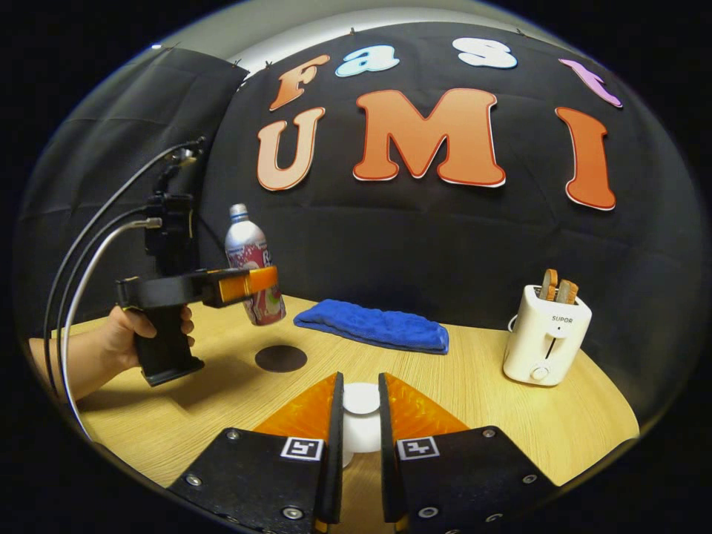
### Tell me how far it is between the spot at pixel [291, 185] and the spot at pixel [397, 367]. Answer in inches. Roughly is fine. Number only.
26

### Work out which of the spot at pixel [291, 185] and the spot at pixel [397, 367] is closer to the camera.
spot at pixel [397, 367]

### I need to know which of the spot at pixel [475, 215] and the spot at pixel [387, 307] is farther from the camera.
spot at pixel [387, 307]

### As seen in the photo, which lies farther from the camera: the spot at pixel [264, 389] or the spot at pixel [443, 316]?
spot at pixel [443, 316]

